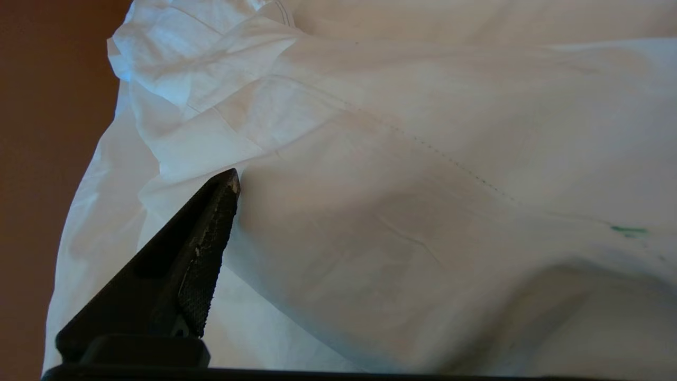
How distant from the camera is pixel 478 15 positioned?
17.8 cm

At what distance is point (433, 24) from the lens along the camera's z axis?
0.194 meters

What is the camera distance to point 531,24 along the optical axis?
0.525ft

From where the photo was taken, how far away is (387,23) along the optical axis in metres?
0.219

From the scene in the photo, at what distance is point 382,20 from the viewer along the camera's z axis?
0.222m
